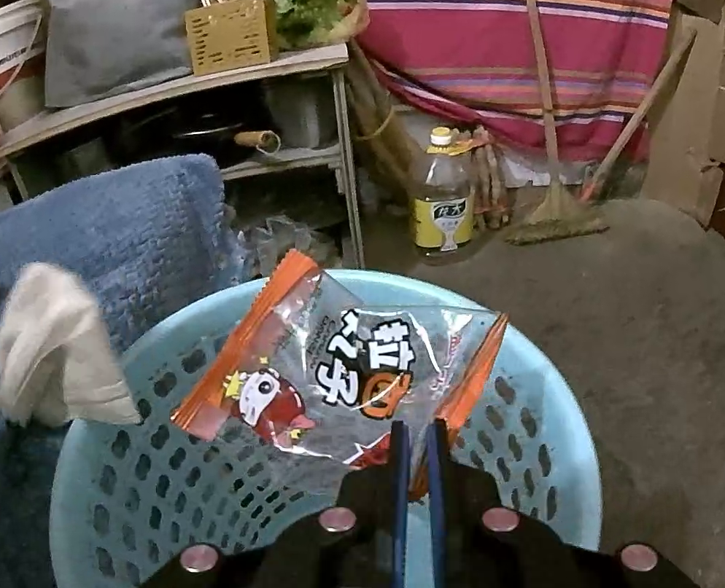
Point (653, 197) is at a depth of 50.7 inches.
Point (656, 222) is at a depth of 46.9 inches.
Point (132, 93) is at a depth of 28.8 inches.
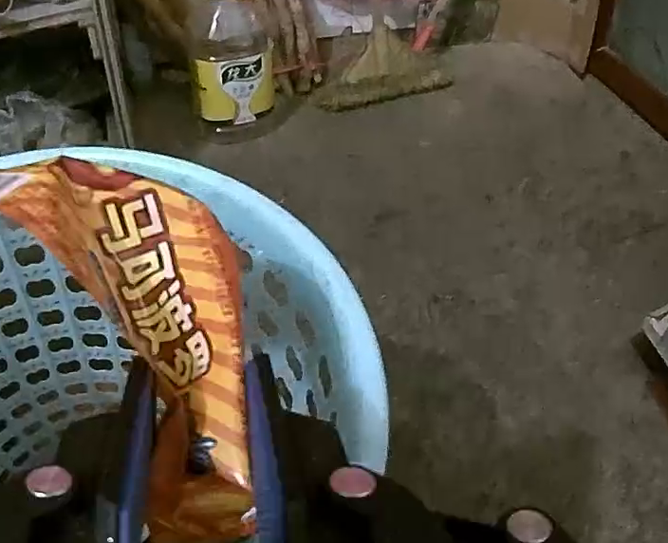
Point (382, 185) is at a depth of 40.9 inches.
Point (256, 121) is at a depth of 42.9 inches.
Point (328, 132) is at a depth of 44.4 inches.
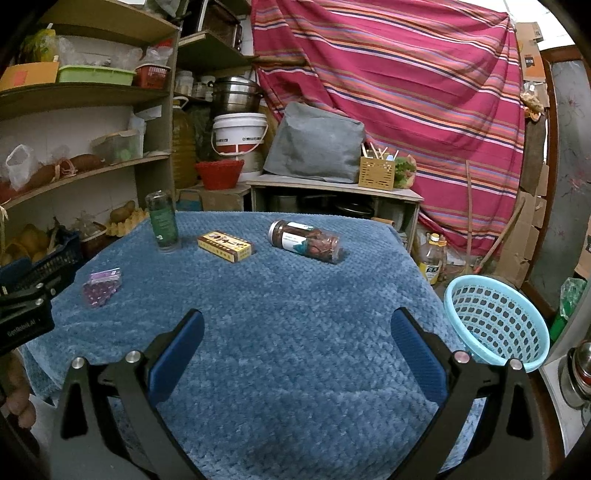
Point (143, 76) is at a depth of 21.5 inches.
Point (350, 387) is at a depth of 7.3 inches.
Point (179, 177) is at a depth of 38.2 inches.
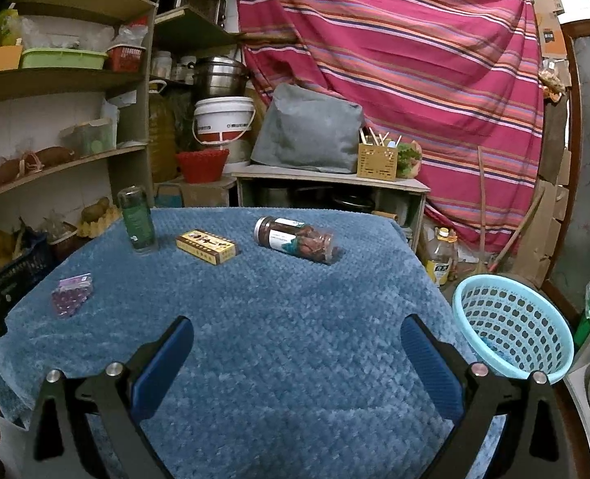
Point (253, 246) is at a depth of 18.6 inches.
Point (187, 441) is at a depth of 5.5 inches.
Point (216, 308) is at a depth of 12.0 inches.
